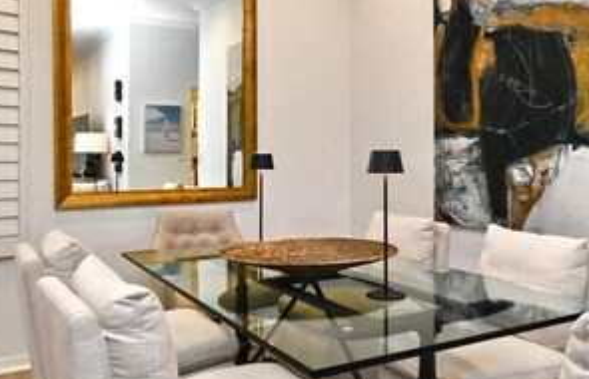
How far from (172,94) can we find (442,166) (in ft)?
5.90

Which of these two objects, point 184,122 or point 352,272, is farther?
point 184,122

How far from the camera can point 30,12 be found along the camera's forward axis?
12.5 feet

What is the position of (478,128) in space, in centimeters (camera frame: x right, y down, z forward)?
(105, -34, 352)

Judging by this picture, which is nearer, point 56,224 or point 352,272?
point 352,272

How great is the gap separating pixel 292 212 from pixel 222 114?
0.85m

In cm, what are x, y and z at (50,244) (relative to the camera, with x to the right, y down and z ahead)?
(-79, 18, 220)

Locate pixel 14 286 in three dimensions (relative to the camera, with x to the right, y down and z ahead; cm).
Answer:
(-156, 55, 379)

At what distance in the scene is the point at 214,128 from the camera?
4370 mm

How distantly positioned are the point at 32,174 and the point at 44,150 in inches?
6.0

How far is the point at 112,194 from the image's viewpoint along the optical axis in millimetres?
4044

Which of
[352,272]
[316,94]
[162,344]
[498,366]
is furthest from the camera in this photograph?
[316,94]

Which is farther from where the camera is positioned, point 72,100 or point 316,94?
point 316,94

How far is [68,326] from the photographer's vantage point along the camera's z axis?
1352 millimetres

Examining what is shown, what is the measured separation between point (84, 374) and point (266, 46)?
11.4 feet

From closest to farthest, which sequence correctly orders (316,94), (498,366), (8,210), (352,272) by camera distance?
(498,366) → (352,272) → (8,210) → (316,94)

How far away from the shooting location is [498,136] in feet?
11.1

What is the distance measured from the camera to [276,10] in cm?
458

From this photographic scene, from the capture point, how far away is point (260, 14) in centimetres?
453

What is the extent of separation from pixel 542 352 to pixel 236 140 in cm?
273

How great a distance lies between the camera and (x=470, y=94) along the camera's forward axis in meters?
3.59

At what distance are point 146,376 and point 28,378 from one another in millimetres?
2535

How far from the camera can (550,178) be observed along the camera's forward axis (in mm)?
3047
